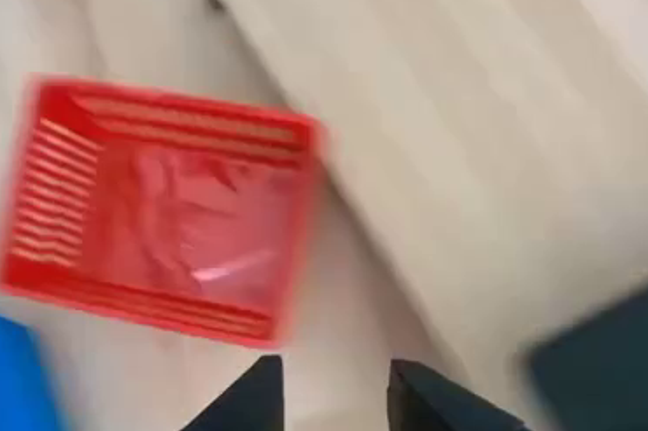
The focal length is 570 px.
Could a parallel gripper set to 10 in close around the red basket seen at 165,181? yes
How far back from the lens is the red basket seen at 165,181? 13.4 in
